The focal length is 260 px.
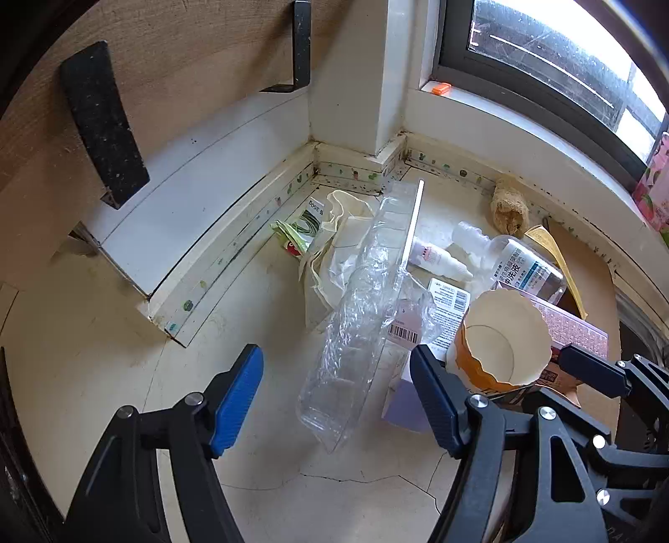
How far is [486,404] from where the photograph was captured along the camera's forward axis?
0.067 meters

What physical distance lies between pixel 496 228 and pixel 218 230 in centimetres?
31.3

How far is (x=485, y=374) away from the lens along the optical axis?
103 millimetres

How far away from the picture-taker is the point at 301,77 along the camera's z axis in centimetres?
14.8

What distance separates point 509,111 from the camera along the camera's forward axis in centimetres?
26.0

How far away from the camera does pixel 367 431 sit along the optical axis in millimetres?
162

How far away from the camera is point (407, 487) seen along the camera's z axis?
0.136m

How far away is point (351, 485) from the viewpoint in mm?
140

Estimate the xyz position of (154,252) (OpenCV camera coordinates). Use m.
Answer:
(-0.139, -0.024, 0.165)

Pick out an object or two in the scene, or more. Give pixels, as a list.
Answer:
- clear plastic tray [356, 329]
- pale counter [104, 355]
- window [556, 54]

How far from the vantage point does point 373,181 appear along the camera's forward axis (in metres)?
0.290

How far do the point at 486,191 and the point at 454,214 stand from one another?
97 mm

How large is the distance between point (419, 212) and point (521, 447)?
267mm

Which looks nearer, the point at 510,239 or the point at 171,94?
the point at 171,94

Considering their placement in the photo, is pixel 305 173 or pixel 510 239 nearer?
pixel 510 239

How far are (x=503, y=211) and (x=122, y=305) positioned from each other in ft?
1.474

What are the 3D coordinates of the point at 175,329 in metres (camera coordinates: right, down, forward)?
(-0.140, 0.041, 0.196)
